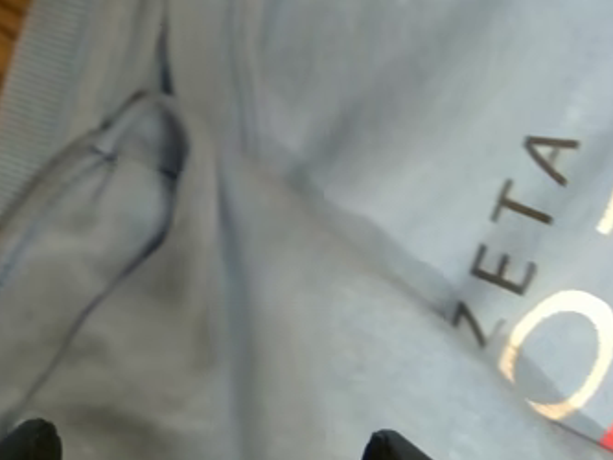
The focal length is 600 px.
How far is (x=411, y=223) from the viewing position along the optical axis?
0.513 feet

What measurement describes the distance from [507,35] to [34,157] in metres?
0.115

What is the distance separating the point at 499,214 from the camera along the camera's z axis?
16.2 centimetres

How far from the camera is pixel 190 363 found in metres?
0.146

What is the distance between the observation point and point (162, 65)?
0.133 m

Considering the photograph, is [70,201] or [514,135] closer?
[70,201]

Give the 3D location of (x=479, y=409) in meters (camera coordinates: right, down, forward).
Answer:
(0.045, 0.048, 0.167)

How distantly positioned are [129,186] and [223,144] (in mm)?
24

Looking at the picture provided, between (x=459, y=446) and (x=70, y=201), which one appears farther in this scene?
(x=459, y=446)

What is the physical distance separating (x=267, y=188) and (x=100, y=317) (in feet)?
0.168

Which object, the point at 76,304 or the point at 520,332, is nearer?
the point at 76,304

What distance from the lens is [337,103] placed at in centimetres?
14.5

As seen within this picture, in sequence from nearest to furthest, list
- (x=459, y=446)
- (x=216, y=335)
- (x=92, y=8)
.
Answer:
(x=92, y=8) → (x=216, y=335) → (x=459, y=446)

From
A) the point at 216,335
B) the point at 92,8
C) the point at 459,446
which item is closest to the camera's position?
the point at 92,8

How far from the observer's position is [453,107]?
15.2 centimetres

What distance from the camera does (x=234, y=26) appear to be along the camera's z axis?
0.442 ft

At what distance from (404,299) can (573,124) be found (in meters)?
0.060

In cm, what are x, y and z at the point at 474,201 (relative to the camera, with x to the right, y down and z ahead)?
(4.1, -0.7, 15.9)

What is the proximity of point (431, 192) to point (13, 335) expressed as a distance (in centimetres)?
10.9

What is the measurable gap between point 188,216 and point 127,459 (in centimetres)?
6.5

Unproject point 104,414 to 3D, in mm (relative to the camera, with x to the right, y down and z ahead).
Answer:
(-51, 47, 144)

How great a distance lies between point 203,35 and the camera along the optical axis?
13.3cm

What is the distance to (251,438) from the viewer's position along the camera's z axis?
15.3cm
